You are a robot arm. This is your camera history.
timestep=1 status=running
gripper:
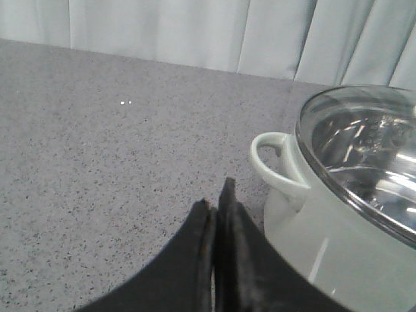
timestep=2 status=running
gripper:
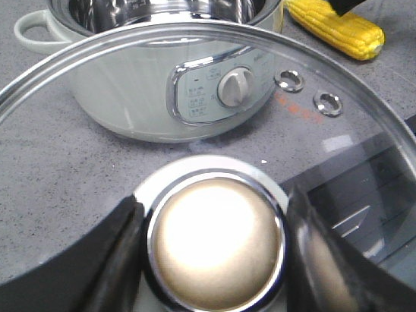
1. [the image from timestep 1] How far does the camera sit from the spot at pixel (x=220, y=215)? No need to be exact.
12 centimeters
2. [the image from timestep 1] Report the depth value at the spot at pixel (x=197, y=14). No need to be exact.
67 centimeters
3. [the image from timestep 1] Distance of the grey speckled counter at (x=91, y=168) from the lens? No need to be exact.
44 centimeters
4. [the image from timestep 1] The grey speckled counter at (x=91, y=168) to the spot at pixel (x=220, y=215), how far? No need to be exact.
35 centimeters
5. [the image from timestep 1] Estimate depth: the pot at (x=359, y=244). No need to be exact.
24 centimeters
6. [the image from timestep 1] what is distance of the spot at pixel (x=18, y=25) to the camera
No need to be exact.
68 centimeters
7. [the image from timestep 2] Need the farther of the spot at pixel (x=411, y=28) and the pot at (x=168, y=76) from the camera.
The spot at pixel (x=411, y=28)
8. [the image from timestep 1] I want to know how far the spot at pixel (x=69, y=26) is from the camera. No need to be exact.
68 centimeters
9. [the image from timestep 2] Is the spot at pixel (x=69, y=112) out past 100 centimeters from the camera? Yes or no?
No
